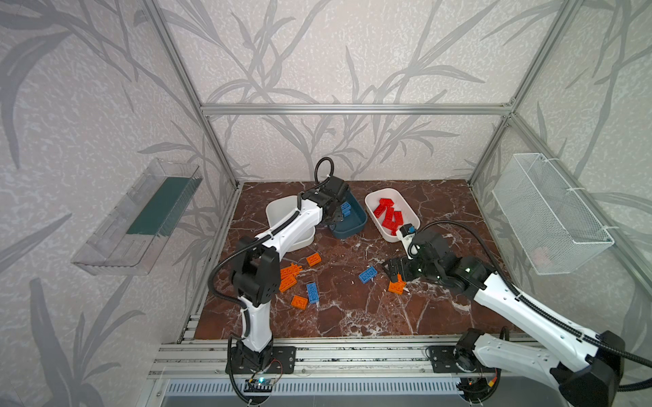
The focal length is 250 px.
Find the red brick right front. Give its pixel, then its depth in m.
(379, 210), 1.087 m
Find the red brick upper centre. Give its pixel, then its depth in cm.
(383, 203), 109.6 cm
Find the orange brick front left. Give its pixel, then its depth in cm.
(299, 302), 85.0 cm
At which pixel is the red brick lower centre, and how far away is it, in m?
(388, 223), 1.057 m
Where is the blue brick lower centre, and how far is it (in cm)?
(365, 276), 90.8 cm
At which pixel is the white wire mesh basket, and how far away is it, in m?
(563, 235), 0.625 m
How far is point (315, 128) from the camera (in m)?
1.050
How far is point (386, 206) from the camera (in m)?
1.111
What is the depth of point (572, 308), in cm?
74.2
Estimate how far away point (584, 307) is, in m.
0.705
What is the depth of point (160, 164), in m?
0.772
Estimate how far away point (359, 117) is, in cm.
101.5
